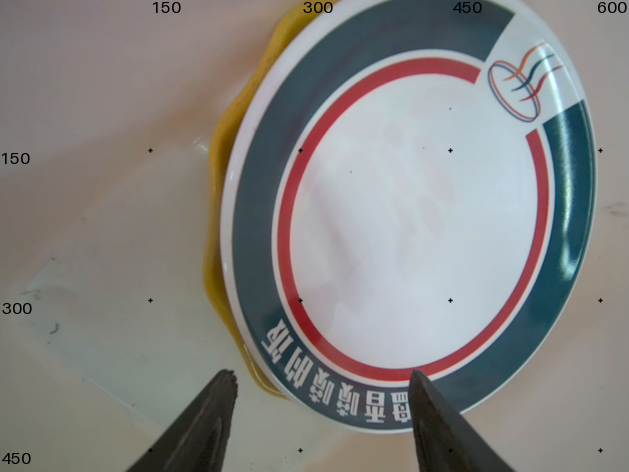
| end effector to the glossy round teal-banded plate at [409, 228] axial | 2.0 inches |
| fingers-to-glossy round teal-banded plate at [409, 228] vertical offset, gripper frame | 1.3 inches up |
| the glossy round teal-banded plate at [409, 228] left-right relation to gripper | right |
